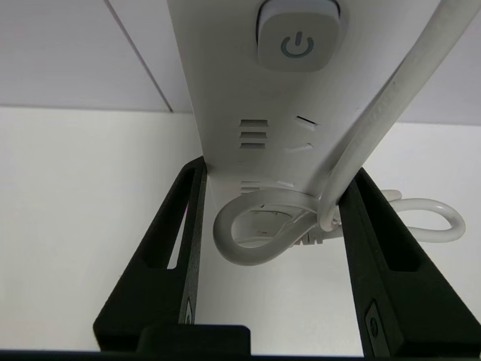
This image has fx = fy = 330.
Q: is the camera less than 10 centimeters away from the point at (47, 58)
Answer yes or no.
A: no
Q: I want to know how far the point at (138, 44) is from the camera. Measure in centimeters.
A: Around 25.1 centimeters.
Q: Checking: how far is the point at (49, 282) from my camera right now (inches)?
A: About 12.8 inches.
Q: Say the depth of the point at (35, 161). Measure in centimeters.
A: Close to 37.4 centimeters.
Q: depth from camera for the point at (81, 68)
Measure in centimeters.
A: Its depth is about 29.2 centimeters.
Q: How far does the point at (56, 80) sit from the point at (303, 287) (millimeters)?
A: 312 millimeters or so.
